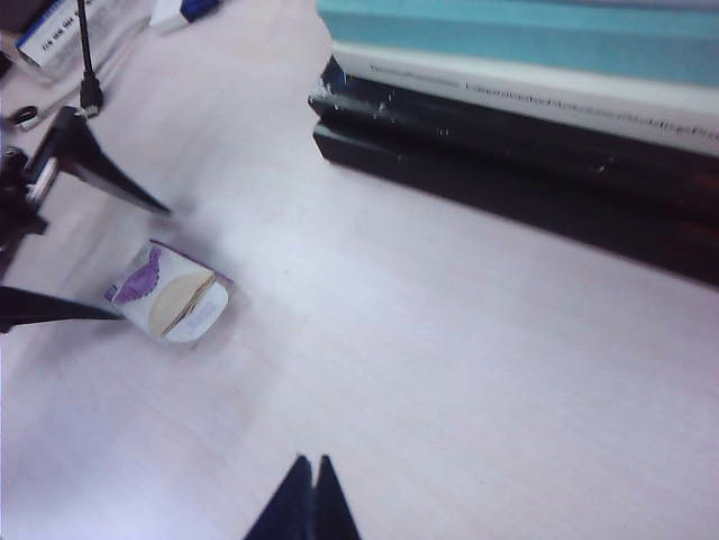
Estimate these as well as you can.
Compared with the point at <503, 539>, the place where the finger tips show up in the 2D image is higher.
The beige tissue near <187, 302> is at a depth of 32 cm.
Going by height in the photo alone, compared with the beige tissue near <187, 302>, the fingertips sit lower.
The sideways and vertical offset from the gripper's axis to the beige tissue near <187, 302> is 11 cm left and 10 cm down.
